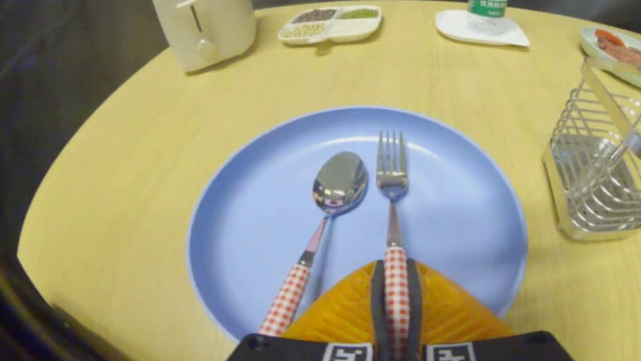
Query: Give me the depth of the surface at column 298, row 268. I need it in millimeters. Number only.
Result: 157
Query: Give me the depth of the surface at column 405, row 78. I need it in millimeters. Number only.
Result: 299
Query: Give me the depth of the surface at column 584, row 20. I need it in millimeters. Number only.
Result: 352
